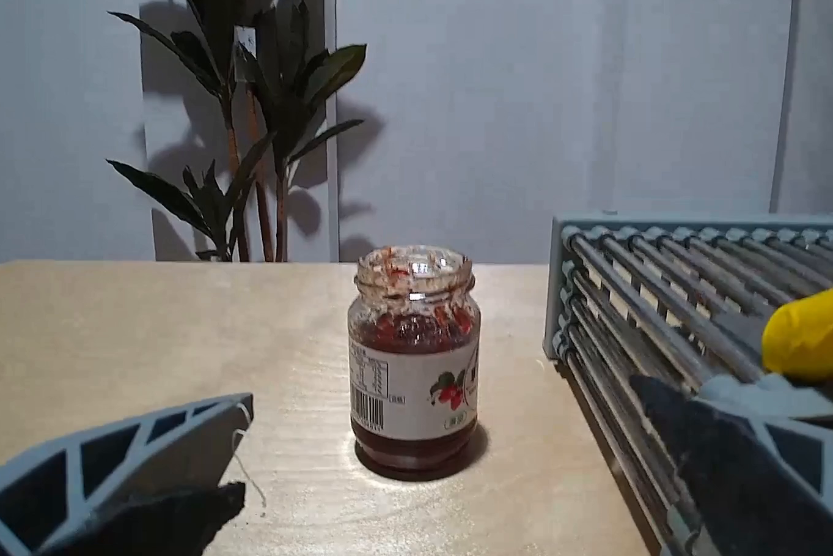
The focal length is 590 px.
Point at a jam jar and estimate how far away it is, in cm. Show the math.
Location: (412, 317)
Edge pixels: (350, 359), (477, 359)
Span in pixels = 477 - 350 = 127 px
True span ≈ 5.3 cm
Depth = focal length × true span / span in pixels = 590 × 5.3 / 127 = 24.6 cm
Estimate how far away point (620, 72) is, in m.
1.618
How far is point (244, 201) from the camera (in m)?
1.467
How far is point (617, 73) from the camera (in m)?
1.623
